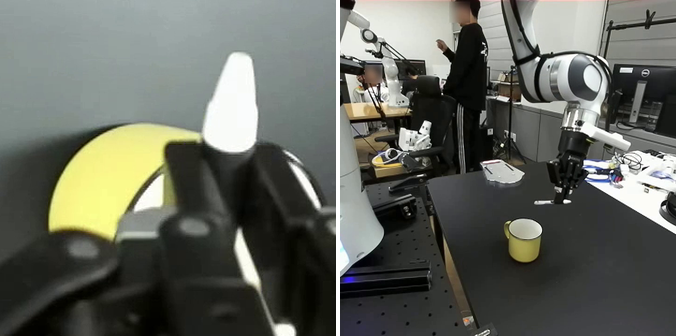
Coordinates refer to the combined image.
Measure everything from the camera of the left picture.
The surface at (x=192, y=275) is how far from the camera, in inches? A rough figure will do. Approx. 4 in.
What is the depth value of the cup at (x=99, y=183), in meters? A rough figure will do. Approx. 0.31 m.
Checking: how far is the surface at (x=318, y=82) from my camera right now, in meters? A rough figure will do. Approx. 0.41 m.
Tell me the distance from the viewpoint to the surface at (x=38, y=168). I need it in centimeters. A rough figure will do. Approx. 35 cm.
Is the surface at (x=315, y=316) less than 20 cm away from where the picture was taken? Yes.
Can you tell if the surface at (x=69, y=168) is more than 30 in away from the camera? No.
